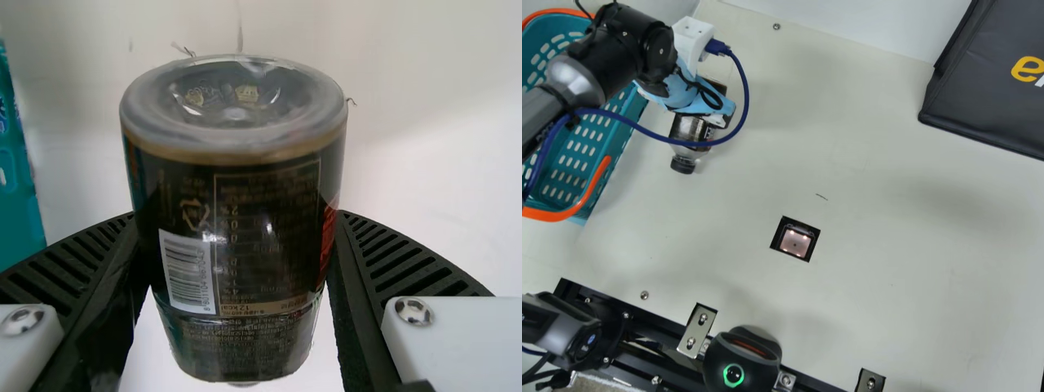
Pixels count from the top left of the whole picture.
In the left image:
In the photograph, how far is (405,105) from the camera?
0.555 ft

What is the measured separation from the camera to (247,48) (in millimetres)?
164

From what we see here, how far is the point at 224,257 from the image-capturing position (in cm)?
8.5

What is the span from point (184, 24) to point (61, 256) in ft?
0.420

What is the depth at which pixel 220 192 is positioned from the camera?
7.9cm

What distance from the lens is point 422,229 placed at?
7.31 inches

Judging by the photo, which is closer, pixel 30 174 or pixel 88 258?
pixel 88 258

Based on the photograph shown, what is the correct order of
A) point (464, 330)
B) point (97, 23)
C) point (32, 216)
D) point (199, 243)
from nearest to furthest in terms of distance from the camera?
point (464, 330) → point (199, 243) → point (97, 23) → point (32, 216)

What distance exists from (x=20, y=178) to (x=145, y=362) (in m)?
0.140

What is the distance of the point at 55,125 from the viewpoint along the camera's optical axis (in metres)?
0.176

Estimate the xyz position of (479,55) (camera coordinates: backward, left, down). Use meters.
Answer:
(-0.162, -0.113, -0.070)

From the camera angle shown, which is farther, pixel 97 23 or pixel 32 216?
pixel 32 216

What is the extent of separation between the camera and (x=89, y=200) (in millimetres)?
187

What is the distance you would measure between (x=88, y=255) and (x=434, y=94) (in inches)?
6.91

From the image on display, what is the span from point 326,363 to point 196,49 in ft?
0.680

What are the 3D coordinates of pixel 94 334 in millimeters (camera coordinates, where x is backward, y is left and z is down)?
(-71, 37, 32)

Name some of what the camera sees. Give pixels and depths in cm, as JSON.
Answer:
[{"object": "black-labelled coffee bottle", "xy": [269, 197], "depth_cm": 8.1}]

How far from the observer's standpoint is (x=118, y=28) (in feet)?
0.536
